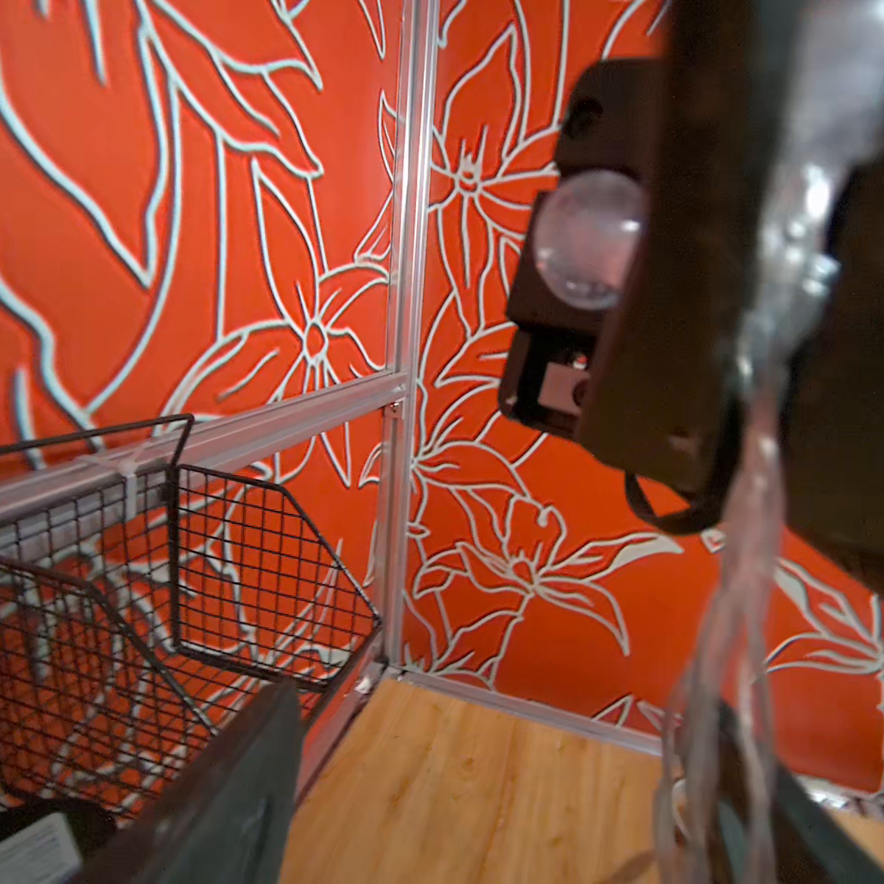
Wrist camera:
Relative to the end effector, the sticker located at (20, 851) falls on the left.
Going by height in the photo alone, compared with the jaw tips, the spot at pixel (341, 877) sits lower.
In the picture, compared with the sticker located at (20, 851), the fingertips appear higher.
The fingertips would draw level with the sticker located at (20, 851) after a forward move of 4 centimeters.
